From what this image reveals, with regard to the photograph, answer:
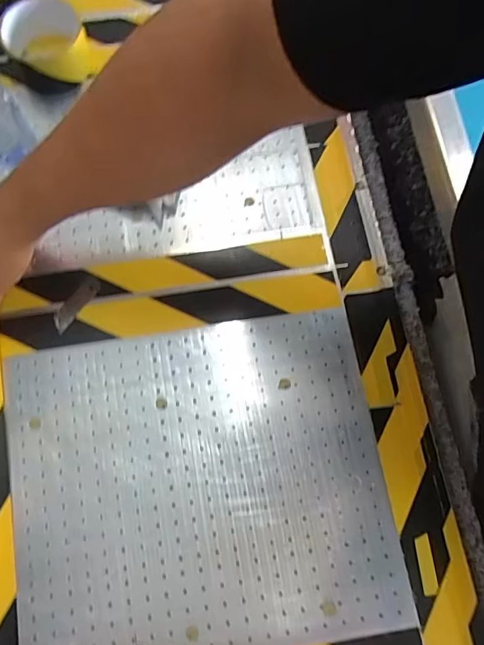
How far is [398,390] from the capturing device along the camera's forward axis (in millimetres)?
421

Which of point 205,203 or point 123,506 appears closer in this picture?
point 123,506

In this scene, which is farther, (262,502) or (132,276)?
(132,276)

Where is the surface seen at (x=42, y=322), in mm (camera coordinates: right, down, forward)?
(-195, 3, 436)

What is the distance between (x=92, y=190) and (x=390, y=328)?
0.955ft

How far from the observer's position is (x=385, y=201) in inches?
20.24

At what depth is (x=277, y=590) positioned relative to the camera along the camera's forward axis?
0.35m

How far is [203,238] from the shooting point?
0.47 m

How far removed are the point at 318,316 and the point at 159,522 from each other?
24.4cm

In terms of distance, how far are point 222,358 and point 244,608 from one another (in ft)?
0.72

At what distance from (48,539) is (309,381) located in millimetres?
272

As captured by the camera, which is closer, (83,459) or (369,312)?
(83,459)

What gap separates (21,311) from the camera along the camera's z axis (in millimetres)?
436

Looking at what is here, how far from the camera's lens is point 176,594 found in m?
0.35

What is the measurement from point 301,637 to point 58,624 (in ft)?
0.66

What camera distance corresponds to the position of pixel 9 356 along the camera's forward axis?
16.60 inches

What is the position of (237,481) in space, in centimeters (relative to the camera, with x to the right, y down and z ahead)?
(-0.4, 14.4, 38.7)

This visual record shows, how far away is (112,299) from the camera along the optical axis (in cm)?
44.4

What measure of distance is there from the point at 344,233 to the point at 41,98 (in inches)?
14.42

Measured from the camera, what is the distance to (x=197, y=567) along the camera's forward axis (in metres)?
0.36

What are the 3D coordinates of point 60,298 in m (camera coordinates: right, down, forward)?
(-0.178, -0.020, 0.444)
